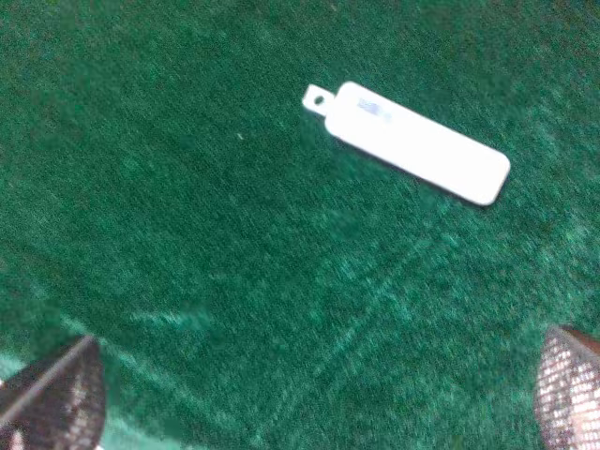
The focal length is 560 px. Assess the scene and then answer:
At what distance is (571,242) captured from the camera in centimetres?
40.8

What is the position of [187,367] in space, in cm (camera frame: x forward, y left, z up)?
(39.1, 7.6, -9.6)

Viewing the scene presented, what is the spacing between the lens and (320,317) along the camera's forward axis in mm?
397

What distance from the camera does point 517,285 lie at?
40.6cm

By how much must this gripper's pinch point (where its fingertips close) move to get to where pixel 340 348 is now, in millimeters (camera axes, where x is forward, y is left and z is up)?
(278, -26, -54)

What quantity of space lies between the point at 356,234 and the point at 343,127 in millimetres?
75

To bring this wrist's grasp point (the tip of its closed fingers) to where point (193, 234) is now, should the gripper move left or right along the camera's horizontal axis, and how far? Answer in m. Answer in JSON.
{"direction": "left", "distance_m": 0.077}

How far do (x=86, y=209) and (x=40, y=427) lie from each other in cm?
31.5

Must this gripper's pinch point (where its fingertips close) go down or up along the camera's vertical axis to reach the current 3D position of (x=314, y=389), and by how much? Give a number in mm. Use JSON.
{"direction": "down", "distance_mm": 82}

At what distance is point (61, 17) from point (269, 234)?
0.658 feet

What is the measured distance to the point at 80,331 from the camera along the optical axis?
1.266 ft

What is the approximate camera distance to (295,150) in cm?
39.3

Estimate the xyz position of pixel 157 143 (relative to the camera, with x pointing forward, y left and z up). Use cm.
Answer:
(38.7, 9.6, 5.8)

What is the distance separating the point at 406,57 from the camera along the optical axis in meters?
0.398

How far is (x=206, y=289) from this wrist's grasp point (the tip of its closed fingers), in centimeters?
28.0

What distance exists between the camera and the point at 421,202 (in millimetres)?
400

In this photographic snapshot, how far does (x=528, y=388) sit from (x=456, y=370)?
0.998ft

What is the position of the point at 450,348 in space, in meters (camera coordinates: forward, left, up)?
(0.403, -0.108, -0.085)

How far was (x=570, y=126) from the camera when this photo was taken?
16.00 inches

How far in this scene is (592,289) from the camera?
1.343 feet

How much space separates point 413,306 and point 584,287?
12.4cm

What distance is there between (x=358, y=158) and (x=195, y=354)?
0.177 meters
